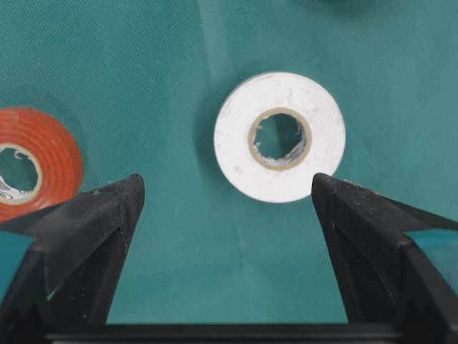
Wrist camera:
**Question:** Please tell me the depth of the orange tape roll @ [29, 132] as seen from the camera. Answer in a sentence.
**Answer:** From the look of it, the orange tape roll @ [29, 132] is 0.260 meters from the camera.

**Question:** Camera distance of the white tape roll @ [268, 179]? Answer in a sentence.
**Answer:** Relative to the camera, the white tape roll @ [268, 179] sits at a depth of 0.268 meters.

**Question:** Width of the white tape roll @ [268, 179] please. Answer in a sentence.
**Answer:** The white tape roll @ [268, 179] has a width of 0.075 meters.

